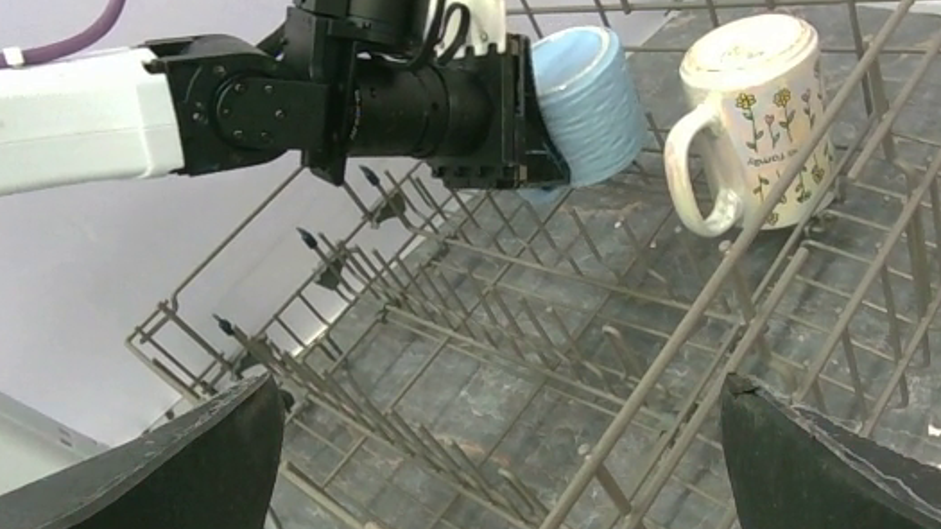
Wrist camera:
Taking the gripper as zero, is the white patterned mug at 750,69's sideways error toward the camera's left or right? right
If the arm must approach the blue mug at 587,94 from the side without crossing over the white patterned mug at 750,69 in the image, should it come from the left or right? left
